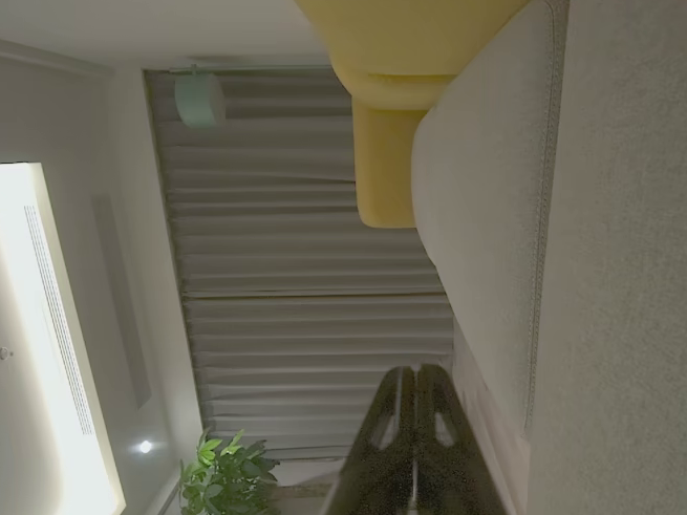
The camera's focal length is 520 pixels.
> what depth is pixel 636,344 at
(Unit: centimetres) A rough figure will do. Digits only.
22
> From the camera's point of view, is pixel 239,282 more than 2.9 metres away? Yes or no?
Yes
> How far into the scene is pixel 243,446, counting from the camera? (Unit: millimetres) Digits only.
3592
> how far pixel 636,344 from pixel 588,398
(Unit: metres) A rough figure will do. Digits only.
0.07
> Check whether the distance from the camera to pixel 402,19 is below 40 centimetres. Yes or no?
No
